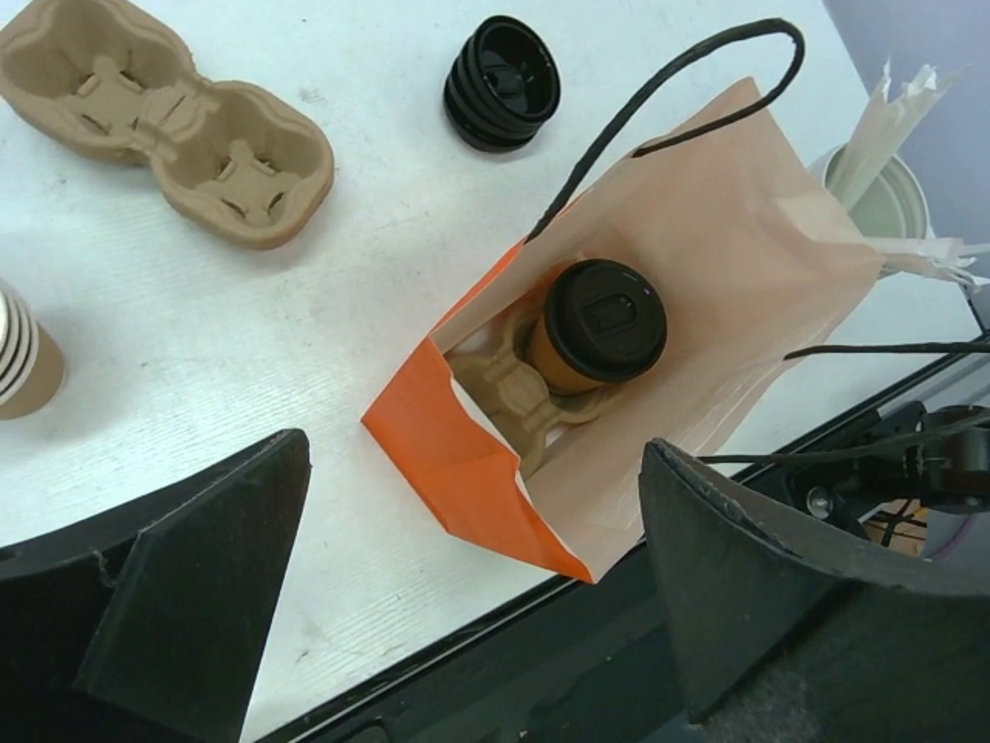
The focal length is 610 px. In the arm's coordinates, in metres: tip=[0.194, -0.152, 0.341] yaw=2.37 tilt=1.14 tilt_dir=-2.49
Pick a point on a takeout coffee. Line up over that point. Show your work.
Takeout coffee: pixel (599, 333)
Spot straight below the gripper: (352, 493)
Error right in the picture: about 0.139 m
Error up in the picture: about 0.101 m
Picture right, in the arm's axes = (cos(yaw), sin(yaw)) = (cos(2.37), sin(2.37)) = (-0.717, 0.697)
Picture up, in the arm's axes = (-sin(yaw), cos(yaw)) = (-0.697, -0.717)
Move = error right * picture right + error up * picture up = 0.139 * (-0.717, 0.697) + 0.101 * (-0.697, -0.717) = (-0.170, 0.024) m
Target = tip + move = (0.194, -0.152) + (-0.170, 0.024) = (0.024, -0.128) m
Length of the move = sqrt((-0.170)^2 + 0.024^2) = 0.172 m
Lined up already (within 0.02 m)? 0.172 >= 0.02, so no
